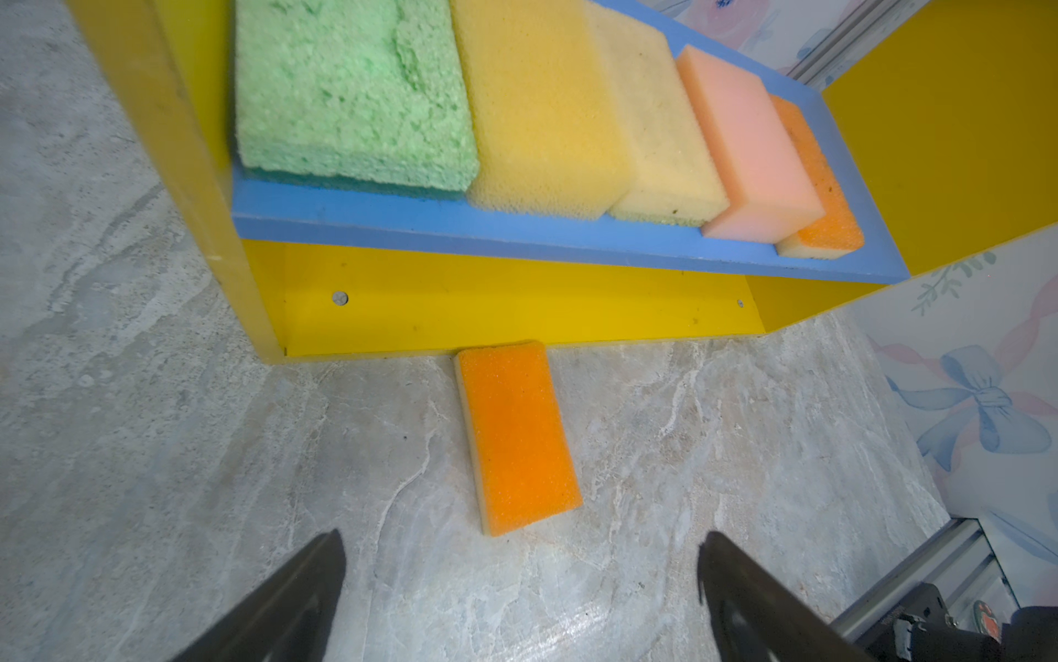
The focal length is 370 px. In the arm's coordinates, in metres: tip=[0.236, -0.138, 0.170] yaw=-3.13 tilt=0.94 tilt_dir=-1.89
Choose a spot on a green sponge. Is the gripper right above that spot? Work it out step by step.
Green sponge: pixel (350, 92)
Where the gripper would land: (411, 530)
Gap right in the image ≈ -0.059 m
Gap up in the image ≈ 0.123 m
Image right, in the arm's axes = (cos(yaw), sin(yaw)) = (cos(-3.13), sin(-3.13)) = (-1.000, -0.012)
Image up, in the arm's axes = (-sin(yaw), cos(yaw)) = (0.012, -1.000)
Move = gap right · image right + gap up · image up = -0.059 · (-1.000, -0.012) + 0.123 · (0.012, -1.000) = (0.060, -0.122) m
Goal = tip + move = (0.236, -0.138) + (0.060, -0.122) = (0.296, -0.260) m
Distance to move = √(0.060² + (-0.122)²) = 0.136 m
Lined up (within 0.02 m)? 0.136 ≥ 0.02, so no
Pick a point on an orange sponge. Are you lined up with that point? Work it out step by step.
Orange sponge: pixel (519, 451)
Where the gripper would land: (411, 530)
Gap right in the image ≈ 0.065 m
Gap up in the image ≈ 0.044 m
Image right, in the arm's axes = (cos(yaw), sin(yaw)) = (cos(-3.13), sin(-3.13)) = (-1.000, -0.012)
Image up, in the arm's axes = (-sin(yaw), cos(yaw)) = (0.012, -1.000)
Move = gap right · image right + gap up · image up = 0.065 · (-1.000, -0.012) + 0.044 · (0.012, -1.000) = (-0.064, -0.045) m
Goal = tip + move = (0.236, -0.138) + (-0.064, -0.045) = (0.172, -0.183) m
Distance to move = √((-0.064)² + (-0.045)²) = 0.078 m
Lined up (within 0.02 m)? 0.078 ≥ 0.02, so no
